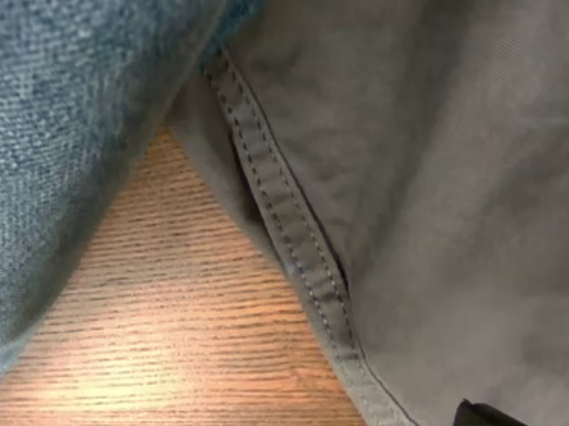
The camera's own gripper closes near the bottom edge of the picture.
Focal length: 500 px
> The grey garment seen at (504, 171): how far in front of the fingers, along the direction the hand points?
2.9 cm
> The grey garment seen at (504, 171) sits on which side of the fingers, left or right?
right
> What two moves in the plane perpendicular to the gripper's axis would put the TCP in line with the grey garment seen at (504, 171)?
5.8 cm right / 4.2 cm up
